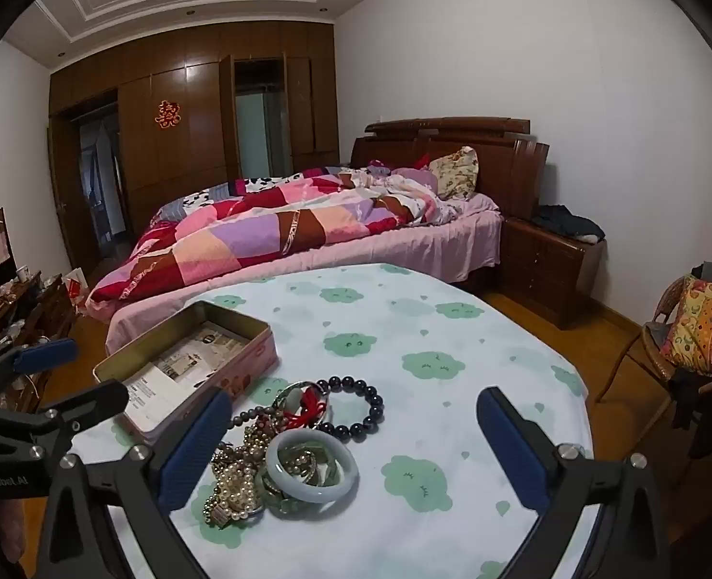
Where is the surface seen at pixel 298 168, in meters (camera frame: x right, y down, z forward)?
(-0.677, -1.452, 3.271)

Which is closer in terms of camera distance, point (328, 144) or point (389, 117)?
point (389, 117)

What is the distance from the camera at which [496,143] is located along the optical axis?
4.998 ft

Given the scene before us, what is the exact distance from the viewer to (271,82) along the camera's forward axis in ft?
9.941

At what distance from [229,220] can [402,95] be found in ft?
7.161

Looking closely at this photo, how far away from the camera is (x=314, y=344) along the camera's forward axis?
1.203 ft

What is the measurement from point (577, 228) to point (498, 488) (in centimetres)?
153.6

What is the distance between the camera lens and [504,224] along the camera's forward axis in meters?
1.463

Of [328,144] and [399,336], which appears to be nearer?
[399,336]

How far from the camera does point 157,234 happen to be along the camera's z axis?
4.055ft

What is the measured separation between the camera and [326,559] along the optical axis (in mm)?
137

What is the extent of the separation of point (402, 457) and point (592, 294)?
1804mm

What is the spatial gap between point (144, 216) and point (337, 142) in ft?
8.224

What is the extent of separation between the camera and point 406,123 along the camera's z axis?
220.2 cm

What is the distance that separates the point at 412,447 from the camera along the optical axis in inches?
8.87

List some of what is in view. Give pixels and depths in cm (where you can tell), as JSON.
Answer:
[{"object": "wooden nightstand", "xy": [548, 271], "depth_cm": 127.8}, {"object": "bed", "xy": [312, 227], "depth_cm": 110.4}, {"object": "wardrobe", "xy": [192, 122], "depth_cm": 246.8}, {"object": "dark bead bracelet", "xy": [361, 410]}, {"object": "red knot", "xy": [305, 405], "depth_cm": 26.3}, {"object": "cushion", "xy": [702, 324]}]

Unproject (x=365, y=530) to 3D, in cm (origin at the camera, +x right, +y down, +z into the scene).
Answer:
(0.8, 17.0, 15.7)

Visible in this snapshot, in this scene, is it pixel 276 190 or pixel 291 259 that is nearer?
pixel 291 259
